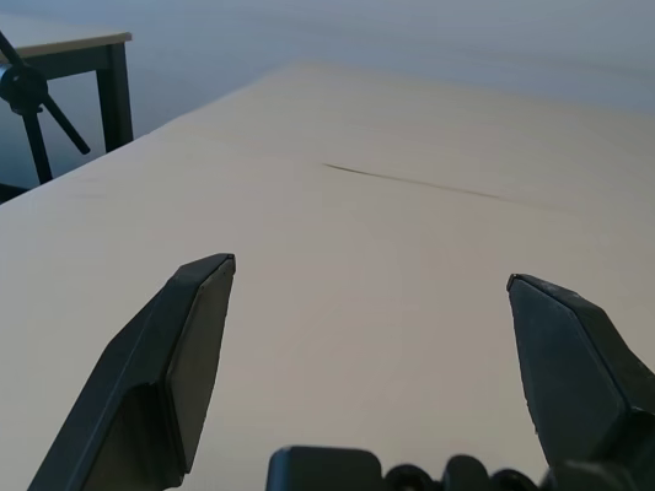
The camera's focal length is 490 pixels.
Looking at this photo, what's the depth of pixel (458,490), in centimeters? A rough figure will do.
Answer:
About 6 centimeters
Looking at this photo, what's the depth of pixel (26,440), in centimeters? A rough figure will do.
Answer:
About 17 centimeters
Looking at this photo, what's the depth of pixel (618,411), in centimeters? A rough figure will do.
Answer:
About 8 centimeters
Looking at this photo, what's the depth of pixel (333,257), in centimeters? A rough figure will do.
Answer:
About 30 centimeters
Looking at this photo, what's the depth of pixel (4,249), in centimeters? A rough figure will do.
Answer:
About 28 centimeters
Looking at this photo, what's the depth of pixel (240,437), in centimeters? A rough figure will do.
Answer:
About 18 centimeters
